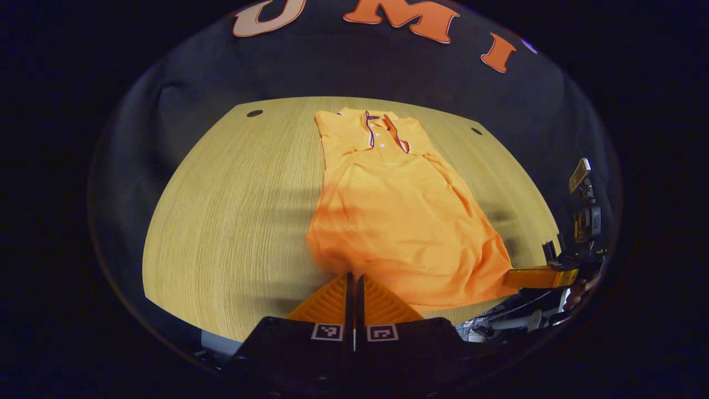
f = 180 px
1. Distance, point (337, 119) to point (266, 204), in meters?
Looks like 0.306 m.
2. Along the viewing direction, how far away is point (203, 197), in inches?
Looks like 9.0 in.
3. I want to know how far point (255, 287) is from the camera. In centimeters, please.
I'd say 15.9 cm.
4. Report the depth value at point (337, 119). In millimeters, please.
The camera is 403 mm from point (337, 119).
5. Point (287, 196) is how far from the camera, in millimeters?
Maybe 250 mm.
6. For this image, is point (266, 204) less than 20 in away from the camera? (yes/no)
Yes.
